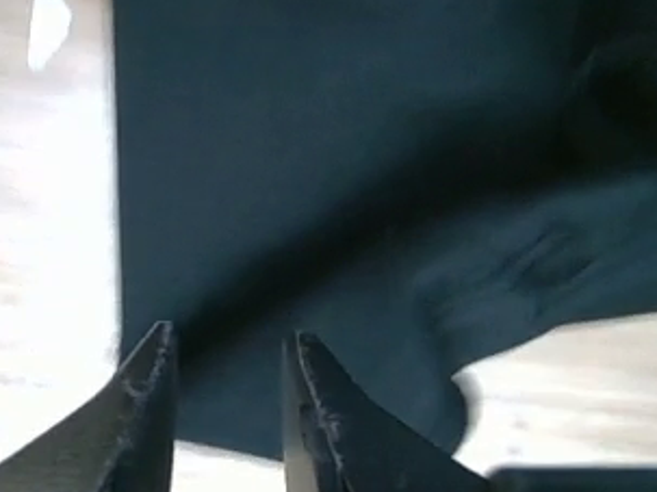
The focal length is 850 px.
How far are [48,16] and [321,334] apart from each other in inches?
4.58

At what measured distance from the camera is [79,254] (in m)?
0.232

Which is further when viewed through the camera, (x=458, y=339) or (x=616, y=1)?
(x=458, y=339)

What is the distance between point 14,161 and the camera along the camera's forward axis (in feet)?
0.703

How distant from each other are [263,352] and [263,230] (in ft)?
0.121

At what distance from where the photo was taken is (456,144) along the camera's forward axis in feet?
0.784

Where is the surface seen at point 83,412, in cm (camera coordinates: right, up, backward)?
(-2.9, -2.0, -10.0)

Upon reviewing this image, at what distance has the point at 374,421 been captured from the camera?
100 millimetres

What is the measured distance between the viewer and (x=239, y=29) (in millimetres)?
209

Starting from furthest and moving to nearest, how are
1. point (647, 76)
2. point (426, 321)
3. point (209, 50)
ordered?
point (426, 321) → point (647, 76) → point (209, 50)

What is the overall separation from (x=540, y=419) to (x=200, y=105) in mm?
170

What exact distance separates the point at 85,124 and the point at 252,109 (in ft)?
0.142

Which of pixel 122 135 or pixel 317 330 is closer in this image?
pixel 122 135

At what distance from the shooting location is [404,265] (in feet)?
0.808

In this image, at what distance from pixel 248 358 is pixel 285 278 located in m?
0.027

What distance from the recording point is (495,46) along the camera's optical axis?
0.228 m

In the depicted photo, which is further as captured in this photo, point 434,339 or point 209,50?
point 434,339

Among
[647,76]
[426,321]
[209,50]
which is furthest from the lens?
[426,321]

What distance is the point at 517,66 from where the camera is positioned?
0.232 metres

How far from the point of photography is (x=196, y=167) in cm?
22.6

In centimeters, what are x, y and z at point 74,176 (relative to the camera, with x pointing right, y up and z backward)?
(-6.7, 1.8, -22.0)

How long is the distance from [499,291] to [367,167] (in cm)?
5.9

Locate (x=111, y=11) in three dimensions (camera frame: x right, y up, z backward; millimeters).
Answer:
(-52, 56, -201)
